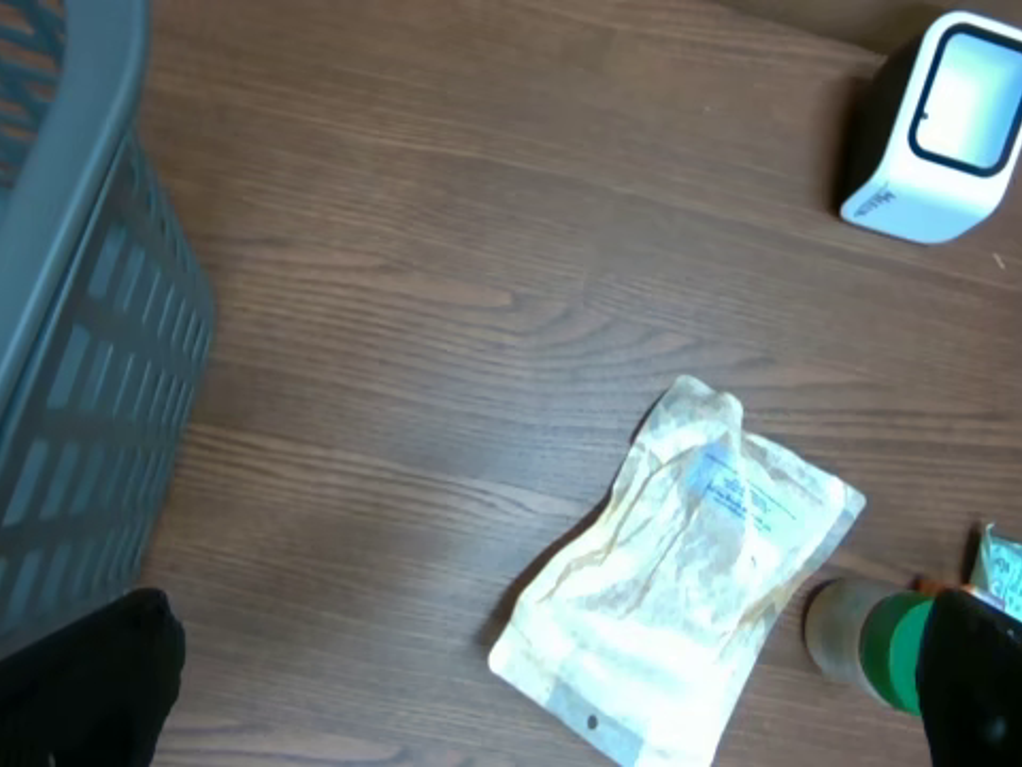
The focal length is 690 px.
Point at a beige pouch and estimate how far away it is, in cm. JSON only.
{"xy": [631, 640], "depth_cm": 40.9}
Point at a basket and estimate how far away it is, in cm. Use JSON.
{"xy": [26, 295], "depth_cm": 15.7}
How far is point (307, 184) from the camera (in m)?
0.446
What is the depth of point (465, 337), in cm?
44.7
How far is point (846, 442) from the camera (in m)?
0.476
